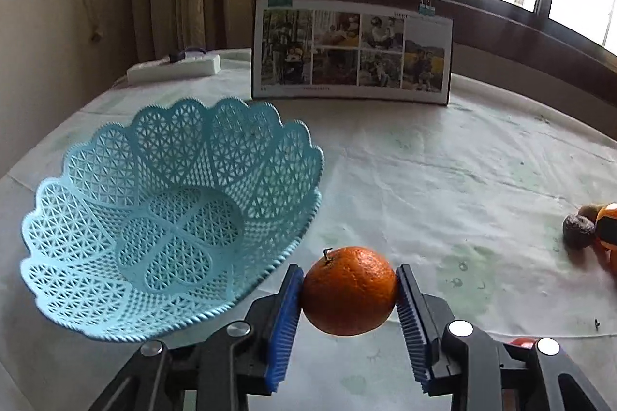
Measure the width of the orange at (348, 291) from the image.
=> 35 millimetres
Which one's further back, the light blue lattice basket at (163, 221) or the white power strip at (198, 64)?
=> the white power strip
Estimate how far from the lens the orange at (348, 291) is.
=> 99 millimetres
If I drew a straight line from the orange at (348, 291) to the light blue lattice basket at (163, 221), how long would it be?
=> 170 millimetres
